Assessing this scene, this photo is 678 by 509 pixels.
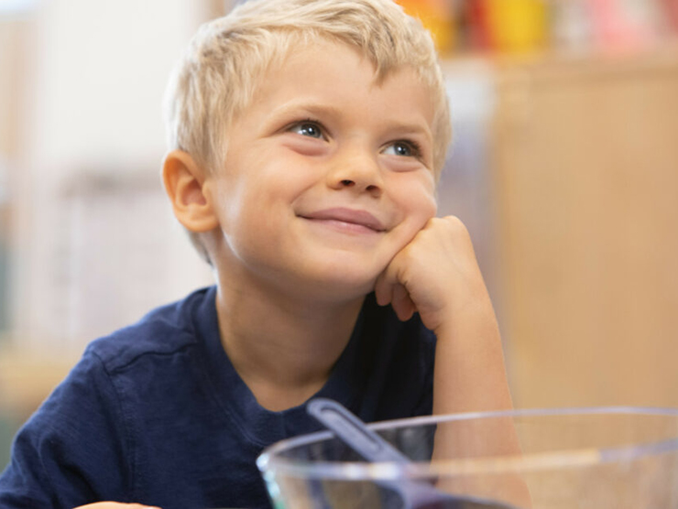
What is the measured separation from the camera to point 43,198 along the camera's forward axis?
281 centimetres

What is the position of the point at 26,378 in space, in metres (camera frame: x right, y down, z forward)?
(-0.86, 0.34, 2.20)

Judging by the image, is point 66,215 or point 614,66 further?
point 66,215

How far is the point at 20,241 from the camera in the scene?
2.79 m

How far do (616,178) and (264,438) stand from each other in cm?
173

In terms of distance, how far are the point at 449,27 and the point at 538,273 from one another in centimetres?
77

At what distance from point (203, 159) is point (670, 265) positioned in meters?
1.69

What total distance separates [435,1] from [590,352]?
3.57 ft

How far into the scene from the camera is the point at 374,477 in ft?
1.03

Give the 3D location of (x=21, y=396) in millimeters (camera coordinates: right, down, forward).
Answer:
(-875, 393, 2203)

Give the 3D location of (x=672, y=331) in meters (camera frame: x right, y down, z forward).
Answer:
(0.89, 0.21, 2.14)

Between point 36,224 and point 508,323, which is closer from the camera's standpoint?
point 508,323

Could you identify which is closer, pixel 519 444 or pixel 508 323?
pixel 519 444

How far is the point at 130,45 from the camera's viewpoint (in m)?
2.79

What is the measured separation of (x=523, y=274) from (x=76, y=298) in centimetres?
150

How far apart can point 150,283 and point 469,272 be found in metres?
2.17

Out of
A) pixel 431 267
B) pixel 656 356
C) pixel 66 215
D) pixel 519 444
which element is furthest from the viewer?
pixel 66 215

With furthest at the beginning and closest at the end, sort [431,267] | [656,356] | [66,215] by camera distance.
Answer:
[66,215], [656,356], [431,267]

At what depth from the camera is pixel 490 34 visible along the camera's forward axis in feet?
7.73

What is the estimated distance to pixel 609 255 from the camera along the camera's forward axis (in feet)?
7.16

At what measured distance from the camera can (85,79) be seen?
9.11 feet

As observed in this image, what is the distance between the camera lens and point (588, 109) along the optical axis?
2213 millimetres

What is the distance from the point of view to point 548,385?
219 cm
